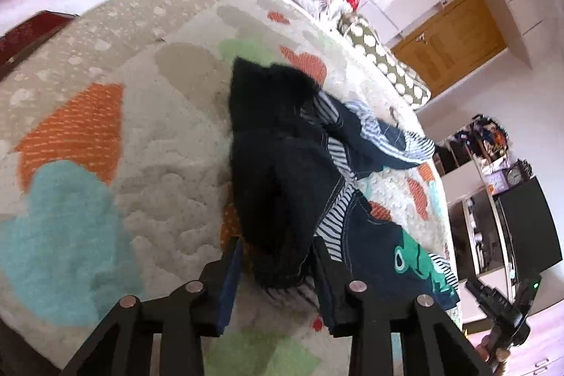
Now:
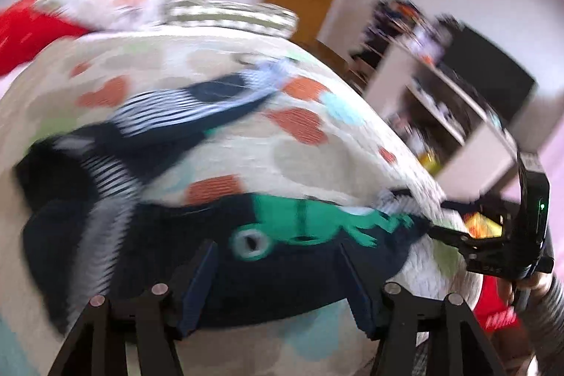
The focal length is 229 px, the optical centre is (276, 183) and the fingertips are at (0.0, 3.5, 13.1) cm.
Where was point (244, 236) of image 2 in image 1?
[397, 253]
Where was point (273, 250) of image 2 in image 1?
[406, 271]
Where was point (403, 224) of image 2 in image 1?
[450, 292]
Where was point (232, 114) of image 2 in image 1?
[397, 164]
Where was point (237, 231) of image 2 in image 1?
[396, 248]
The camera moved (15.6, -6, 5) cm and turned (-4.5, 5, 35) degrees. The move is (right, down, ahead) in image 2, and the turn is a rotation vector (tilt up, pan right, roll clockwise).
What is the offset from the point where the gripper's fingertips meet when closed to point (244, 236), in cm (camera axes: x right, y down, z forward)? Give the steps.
In image 1: (397, 253)
Lens distortion: too large to triangulate
Depth by eye ≈ 17.1 cm
Right of the camera ≈ -2.5 cm
Down from the camera ≈ 4.1 cm
Offset = (right, down, depth) − fingertips = (-2.5, 4.1, 17.1) − (0.0, 3.5, 13.1) = (-2.5, 0.6, 4.0) cm
If I closed now, would that point be between the fingertips? no
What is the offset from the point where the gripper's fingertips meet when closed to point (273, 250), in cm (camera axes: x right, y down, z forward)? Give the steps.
In image 1: (406, 271)
Lens distortion: too large to triangulate
Depth by eye ≈ 17.0 cm
Right of the camera ≈ -0.3 cm
Down from the camera ≈ 5.2 cm
Offset = (right, down, depth) − fingertips = (-0.3, 5.2, 17.0) − (0.0, 3.5, 13.1) = (-0.3, 1.7, 3.9) cm
If I closed now, would that point be between the fingertips? no
